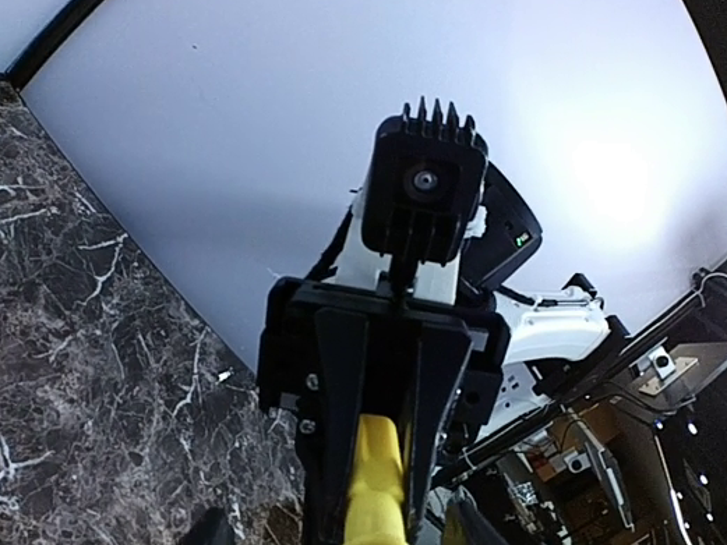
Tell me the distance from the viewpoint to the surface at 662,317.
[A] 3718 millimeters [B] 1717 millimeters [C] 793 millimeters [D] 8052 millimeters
C
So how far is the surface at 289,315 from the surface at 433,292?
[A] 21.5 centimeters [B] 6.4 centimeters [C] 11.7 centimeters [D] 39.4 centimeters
B
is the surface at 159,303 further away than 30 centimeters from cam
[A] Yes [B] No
A
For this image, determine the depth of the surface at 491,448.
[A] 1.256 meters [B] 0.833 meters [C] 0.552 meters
B
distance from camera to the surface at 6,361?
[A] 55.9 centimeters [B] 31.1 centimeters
B
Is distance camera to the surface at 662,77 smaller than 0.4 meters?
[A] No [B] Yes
A
